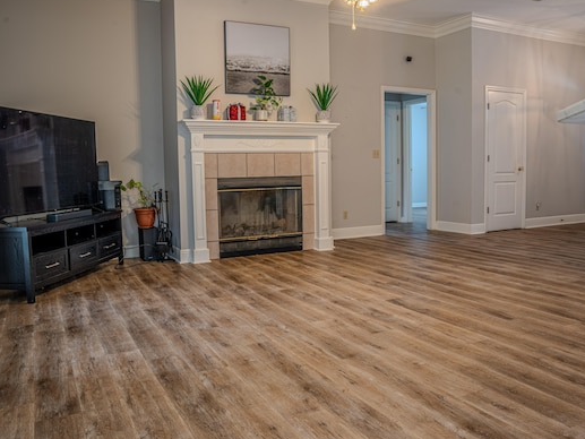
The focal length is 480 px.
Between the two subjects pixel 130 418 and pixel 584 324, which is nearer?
pixel 130 418

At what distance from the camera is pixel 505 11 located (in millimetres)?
6505

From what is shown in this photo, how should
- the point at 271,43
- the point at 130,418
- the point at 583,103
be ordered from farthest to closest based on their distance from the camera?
1. the point at 271,43
2. the point at 130,418
3. the point at 583,103

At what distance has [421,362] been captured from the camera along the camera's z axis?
93.2 inches

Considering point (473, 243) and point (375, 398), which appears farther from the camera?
point (473, 243)

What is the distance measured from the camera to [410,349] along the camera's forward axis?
2.55 meters

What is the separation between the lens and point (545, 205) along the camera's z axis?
777 cm

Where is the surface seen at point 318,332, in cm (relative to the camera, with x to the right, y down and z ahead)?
(15, 66, 282)

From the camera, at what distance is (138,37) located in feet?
17.1

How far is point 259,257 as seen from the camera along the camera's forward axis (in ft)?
17.3

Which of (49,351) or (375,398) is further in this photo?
(49,351)

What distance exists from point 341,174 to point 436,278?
2.70m

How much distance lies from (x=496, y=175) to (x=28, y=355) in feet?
21.4

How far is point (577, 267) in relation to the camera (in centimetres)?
459

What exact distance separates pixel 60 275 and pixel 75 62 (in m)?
2.43

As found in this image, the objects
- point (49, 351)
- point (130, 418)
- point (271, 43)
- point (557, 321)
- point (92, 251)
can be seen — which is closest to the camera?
point (130, 418)

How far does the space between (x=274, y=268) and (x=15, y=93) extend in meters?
3.20

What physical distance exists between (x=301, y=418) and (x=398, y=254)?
3753 mm

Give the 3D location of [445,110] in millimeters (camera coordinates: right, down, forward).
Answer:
(2267, -1625, 7161)

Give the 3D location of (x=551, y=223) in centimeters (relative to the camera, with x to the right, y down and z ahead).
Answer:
(416, 6, 783)

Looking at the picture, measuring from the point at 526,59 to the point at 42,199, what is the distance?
6.94 metres

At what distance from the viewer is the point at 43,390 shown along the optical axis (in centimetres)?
206

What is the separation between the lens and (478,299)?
3.50 metres
